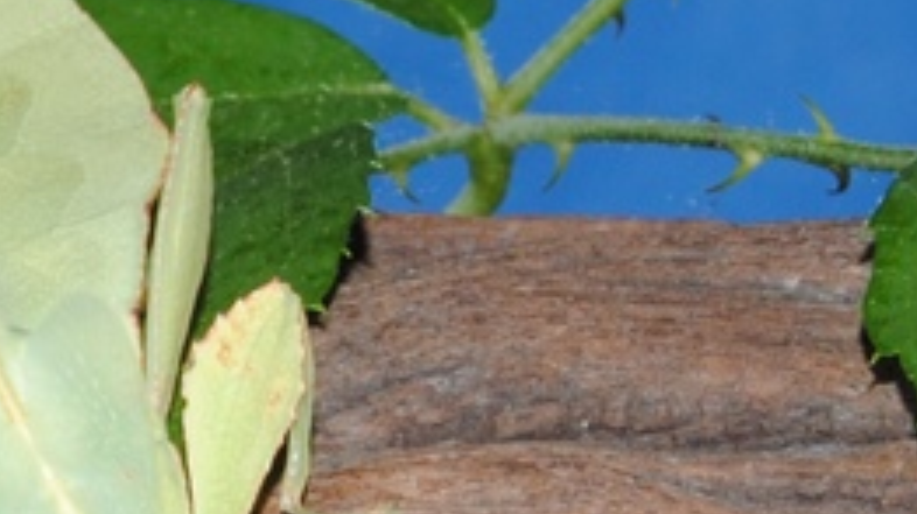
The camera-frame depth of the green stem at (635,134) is 28.6 cm.
